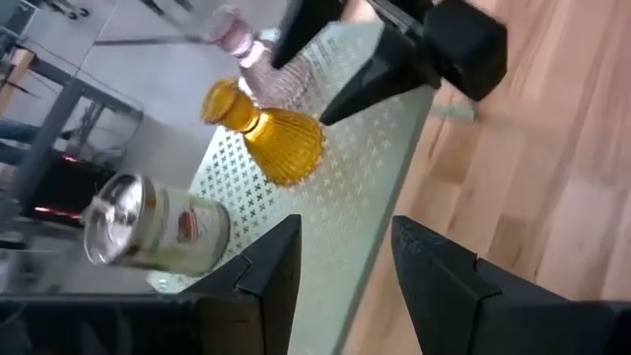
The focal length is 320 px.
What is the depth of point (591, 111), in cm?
31.3
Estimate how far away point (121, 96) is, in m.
3.028
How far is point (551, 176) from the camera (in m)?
0.311
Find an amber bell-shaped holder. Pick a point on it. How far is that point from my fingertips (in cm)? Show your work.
Where the fingertips would meet: at (347, 236), depth: about 11.0 cm
Amber bell-shaped holder: at (283, 133), depth: about 25.9 cm
Ahead = object depth - fingertip depth = 25.9 - 11.0 = 14.9 cm
Right of the fingertips: about -3.8 cm
Down from the fingertips: about -5.7 cm
Straight-line distance = sqrt(ahead^2 + right^2 + down^2) = sqrt(14.9^2 + (-3.8)^2 + (-5.7)^2) = 16.4 cm
